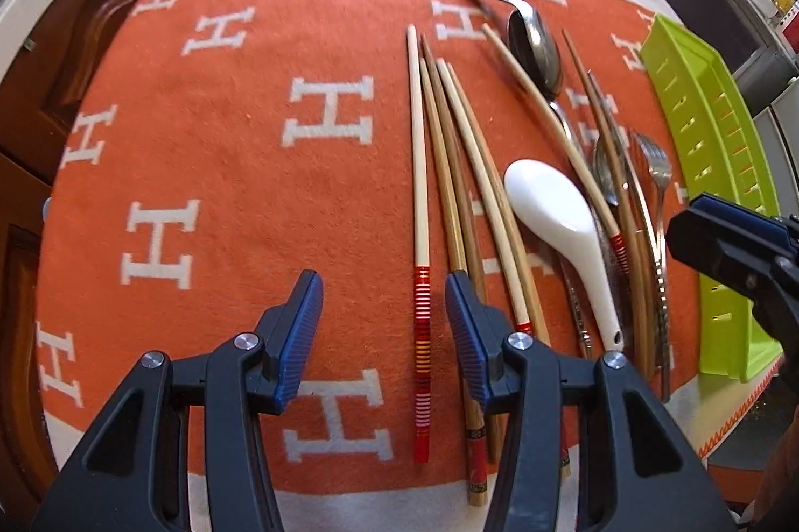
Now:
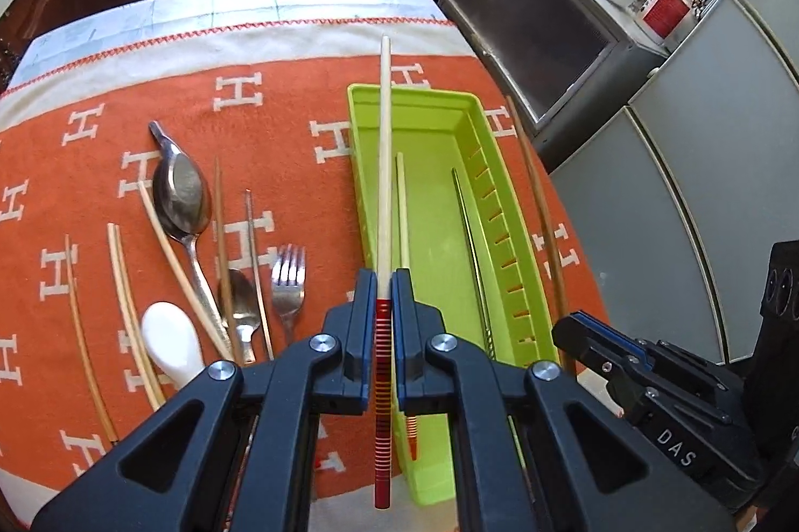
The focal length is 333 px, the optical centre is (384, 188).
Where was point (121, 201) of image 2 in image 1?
[444, 44]
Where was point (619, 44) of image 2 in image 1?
[768, 50]
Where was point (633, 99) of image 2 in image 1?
[775, 102]
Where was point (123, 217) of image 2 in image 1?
[452, 59]
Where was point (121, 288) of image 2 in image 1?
[472, 136]
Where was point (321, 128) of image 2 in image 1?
[619, 42]
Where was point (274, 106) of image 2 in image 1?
[577, 11]
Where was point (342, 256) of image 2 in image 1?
[666, 151]
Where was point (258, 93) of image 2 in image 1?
out of view
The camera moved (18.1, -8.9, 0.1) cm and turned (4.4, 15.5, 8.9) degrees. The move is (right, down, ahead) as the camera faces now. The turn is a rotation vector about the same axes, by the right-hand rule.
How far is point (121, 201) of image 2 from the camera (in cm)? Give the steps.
Same point in image 1: (444, 44)
Lens distortion: too large to triangulate
Depth by eye ~ 20.4 cm
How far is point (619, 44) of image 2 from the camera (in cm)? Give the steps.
Same point in image 1: (768, 50)
Lens distortion: too large to triangulate
Depth by eye ~ 46.3 cm
